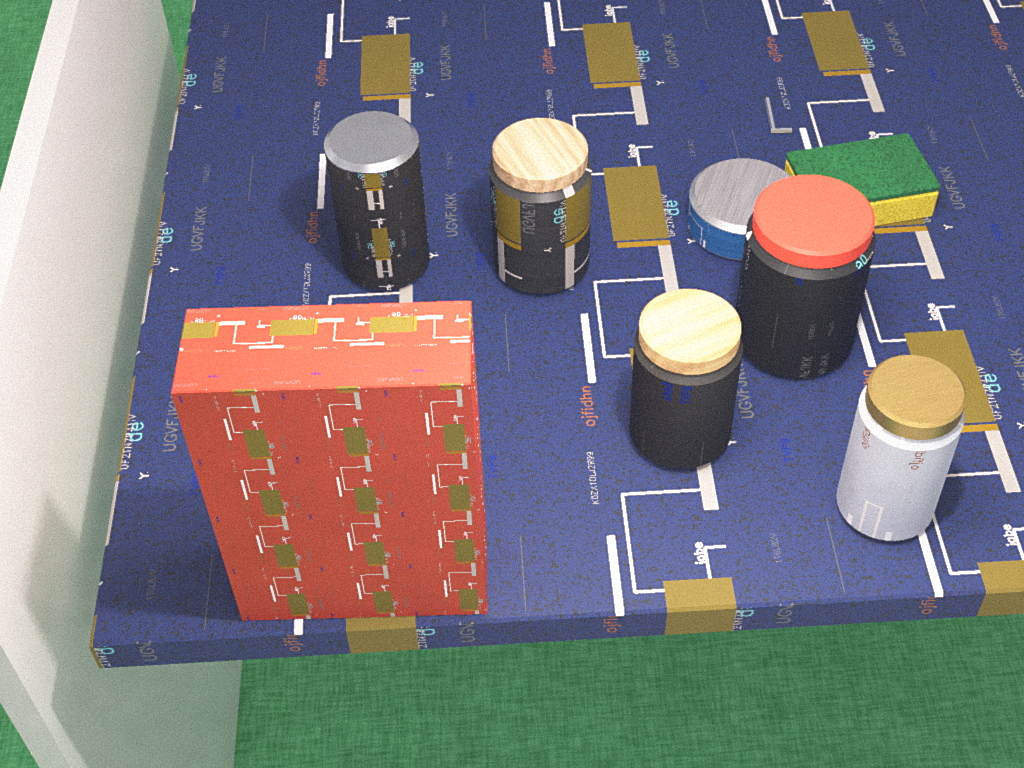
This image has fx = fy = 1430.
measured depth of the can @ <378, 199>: 991 mm
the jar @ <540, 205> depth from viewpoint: 985 mm
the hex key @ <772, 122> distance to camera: 1176 mm
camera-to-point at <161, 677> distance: 1238 mm
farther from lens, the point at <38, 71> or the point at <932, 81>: The point at <932, 81>
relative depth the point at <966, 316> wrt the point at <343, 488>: 254 mm
